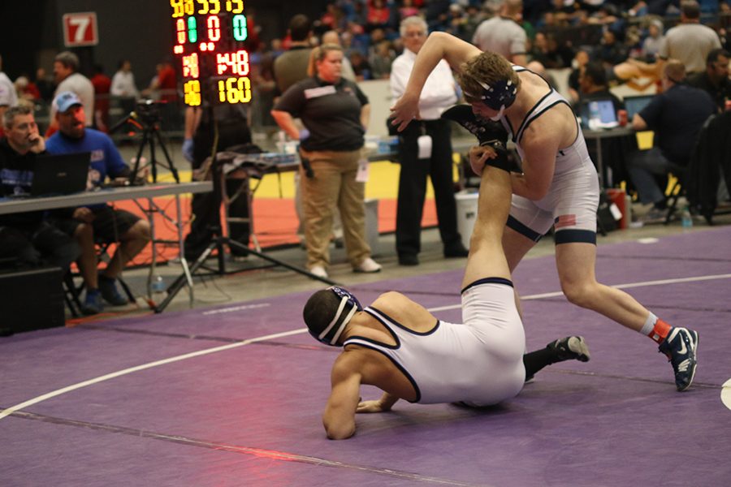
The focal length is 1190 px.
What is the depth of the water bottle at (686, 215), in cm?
1157.8
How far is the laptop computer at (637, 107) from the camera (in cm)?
1333.6
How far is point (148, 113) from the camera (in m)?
8.734
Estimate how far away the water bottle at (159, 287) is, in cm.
892.2
